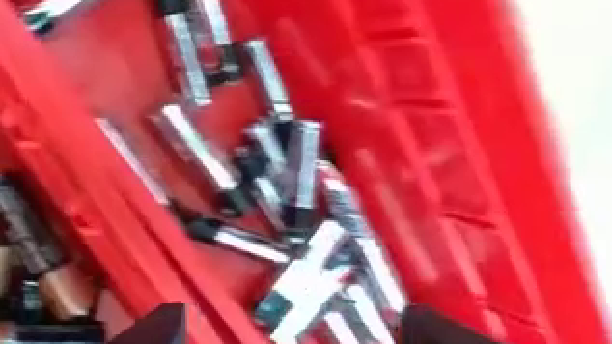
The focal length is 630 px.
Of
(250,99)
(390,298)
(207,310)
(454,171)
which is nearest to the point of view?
(207,310)

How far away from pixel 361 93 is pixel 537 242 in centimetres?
7.1

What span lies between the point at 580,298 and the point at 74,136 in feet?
0.54

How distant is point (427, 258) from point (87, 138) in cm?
16.7

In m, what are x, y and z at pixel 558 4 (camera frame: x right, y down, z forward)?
(0.120, -0.079, 0.328)

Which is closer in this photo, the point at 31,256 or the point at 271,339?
the point at 31,256

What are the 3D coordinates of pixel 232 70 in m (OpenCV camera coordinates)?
(-0.026, -0.035, 0.222)

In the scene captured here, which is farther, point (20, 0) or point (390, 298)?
point (390, 298)

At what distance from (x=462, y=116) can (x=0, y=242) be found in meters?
0.14

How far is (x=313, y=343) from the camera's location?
0.27 metres

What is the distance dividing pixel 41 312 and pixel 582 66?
289 mm

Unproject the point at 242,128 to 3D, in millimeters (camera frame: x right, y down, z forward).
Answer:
(-24, -16, 234)

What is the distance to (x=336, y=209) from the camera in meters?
0.25

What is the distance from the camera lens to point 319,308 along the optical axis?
9.87 inches

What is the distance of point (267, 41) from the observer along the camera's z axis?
0.750 feet

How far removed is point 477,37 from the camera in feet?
0.55

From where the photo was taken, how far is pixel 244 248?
0.756 ft

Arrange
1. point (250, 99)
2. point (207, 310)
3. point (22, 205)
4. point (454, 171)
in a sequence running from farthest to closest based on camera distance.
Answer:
point (250, 99), point (454, 171), point (22, 205), point (207, 310)

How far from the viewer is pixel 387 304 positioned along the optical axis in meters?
0.27

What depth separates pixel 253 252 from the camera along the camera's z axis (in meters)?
0.23

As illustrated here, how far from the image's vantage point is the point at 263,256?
0.773ft

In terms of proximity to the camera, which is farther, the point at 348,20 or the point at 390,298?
the point at 390,298

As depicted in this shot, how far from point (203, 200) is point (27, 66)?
126 mm
